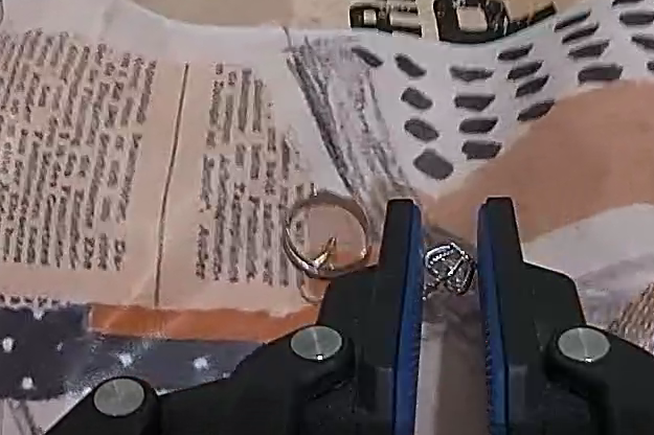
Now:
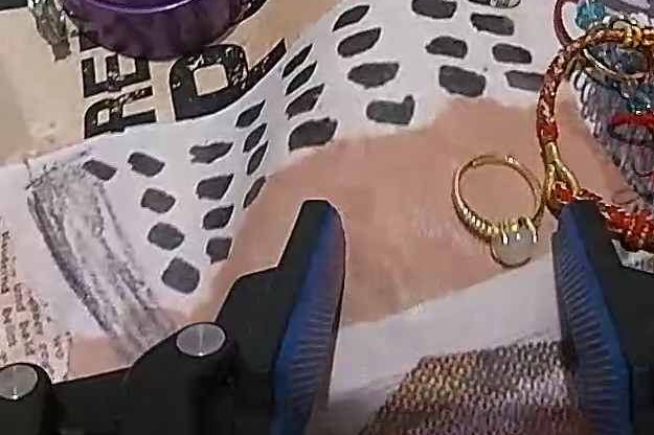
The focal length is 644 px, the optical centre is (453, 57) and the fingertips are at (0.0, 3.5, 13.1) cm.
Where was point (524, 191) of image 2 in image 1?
out of view
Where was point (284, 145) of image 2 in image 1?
[572, 78]
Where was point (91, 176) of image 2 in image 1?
[359, 59]
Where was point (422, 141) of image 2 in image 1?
out of view
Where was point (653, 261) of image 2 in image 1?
out of view
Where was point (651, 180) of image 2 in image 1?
out of view
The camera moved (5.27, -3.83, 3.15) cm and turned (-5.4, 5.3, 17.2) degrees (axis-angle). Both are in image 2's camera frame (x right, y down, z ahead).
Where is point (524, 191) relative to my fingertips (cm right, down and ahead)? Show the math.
Same point in image 1: out of view, so can't triangulate
Depth by eye ≈ 13.3 cm
Right of the camera = (x - centre x) × depth / focal length = (524 - 453) × 13.3 / 644 = 1.5 cm
Down from the camera = (y - centre y) × depth / focal length = (191 - 57) × 13.3 / 644 = 2.8 cm
Offset = (right, down, depth) - fingertips = (1.5, 2.8, 13.3) - (0.0, 3.5, 13.1) = (1.5, -0.7, 0.2) cm
Between the fingers? yes
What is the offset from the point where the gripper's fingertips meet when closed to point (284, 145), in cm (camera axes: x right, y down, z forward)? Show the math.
Same point in image 1: (572, 78)
Lens distortion: small
With the camera's turn undone = (572, 78) rotated by (5.4, -5.3, -17.2) degrees = (504, -9)
Disparity in x = 504 - 284 = 220 px
Pixels from centre = 504 - 453 = 51 px
Depth = (focal length × move right - pixels from centre × move ahead) / disparity = (644 × 5.27 - 51 × 3.15) / 220 = (3393.88 - 160.65) / 220 = 3233.23 / 220 = 14.7 cm
Right of the camera ≈ -4.0 cm
Down from the camera ≈ 2.1 cm
Offset = (right, down, depth) - fingertips = (-4.0, 2.1, 14.7) - (0.0, 3.5, 13.1) = (-4.0, -1.4, 1.6) cm
Between the fingers? no
